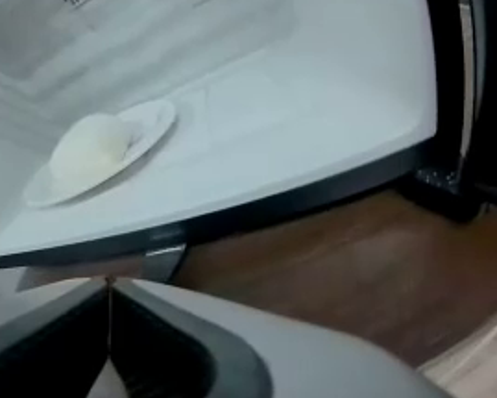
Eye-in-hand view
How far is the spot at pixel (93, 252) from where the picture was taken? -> It's 20.0 centimetres away.
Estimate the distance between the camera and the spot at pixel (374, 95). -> Roughly 17.0 centimetres from the viewpoint.
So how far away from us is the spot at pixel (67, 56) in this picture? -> Roughly 26.0 centimetres from the viewpoint.
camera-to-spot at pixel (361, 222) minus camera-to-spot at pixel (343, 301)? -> The spot at pixel (361, 222) is 2.9 centimetres farther back.
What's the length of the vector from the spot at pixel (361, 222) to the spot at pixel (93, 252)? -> Looks like 19.4 centimetres.
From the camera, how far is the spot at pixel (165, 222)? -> 18.0 centimetres from the camera.
